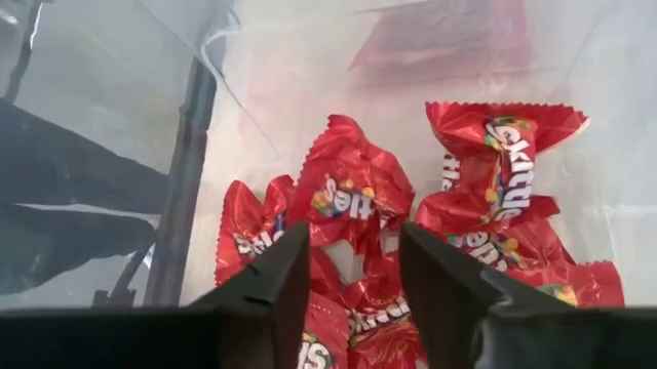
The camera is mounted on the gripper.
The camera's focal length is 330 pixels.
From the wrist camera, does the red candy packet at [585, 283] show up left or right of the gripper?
right

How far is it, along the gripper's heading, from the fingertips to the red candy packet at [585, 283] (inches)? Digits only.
0.8

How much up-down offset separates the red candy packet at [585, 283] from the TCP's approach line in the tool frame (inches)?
down: 1.3

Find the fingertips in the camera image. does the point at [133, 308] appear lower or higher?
lower

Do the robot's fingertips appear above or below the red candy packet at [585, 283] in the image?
above

